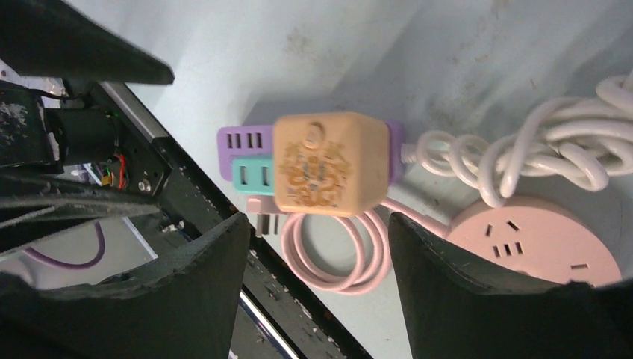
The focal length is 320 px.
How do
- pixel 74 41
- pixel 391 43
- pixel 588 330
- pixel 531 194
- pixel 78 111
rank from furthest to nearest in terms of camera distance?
pixel 78 111 → pixel 391 43 → pixel 531 194 → pixel 74 41 → pixel 588 330

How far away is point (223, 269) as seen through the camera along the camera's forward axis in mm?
111

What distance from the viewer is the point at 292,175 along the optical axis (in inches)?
7.25

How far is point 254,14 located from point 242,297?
0.28 meters

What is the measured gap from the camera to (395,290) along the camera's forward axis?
0.880 ft

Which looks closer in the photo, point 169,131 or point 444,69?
point 444,69

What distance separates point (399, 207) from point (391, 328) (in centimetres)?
11.3

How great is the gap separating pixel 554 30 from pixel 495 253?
5.53 inches

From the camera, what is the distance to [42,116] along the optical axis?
11.83 inches

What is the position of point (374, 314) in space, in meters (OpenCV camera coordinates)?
(0.048, 0.118, 0.281)

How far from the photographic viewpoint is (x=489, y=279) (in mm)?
72

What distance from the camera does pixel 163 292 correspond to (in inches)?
2.78

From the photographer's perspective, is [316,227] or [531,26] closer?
[531,26]

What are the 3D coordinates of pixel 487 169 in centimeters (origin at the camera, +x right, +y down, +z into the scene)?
(9.5, -0.6, 18.1)

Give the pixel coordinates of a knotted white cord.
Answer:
[523, 157]

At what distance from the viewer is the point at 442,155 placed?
0.21 meters

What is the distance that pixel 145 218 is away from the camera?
388mm

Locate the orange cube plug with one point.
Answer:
(328, 161)

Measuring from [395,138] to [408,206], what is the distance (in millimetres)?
57
